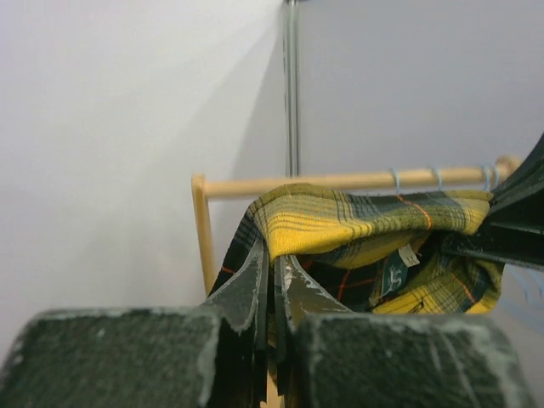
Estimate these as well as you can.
Depth to the point at (448, 70), please.
A) 37.2 centimetres
B) 68.2 centimetres
B) 68.2 centimetres

Need depth of the small tag seen at (395, 272) from the camera.
A) 36.3 centimetres
B) 19.3 centimetres
C) 68.4 centimetres
B) 19.3 centimetres

Would you say the point at (411, 161) lies more than 140 centimetres from where the camera is?
A) No
B) Yes
A) No

Is the point at (303, 15) more remote from the camera than the point at (450, 286)?
A) No
B) Yes
B) Yes

Depth estimate for the point at (529, 126), please.
A) 34.5 centimetres
B) 199.4 centimetres
C) 111.1 centimetres
D) 61.9 centimetres
D) 61.9 centimetres

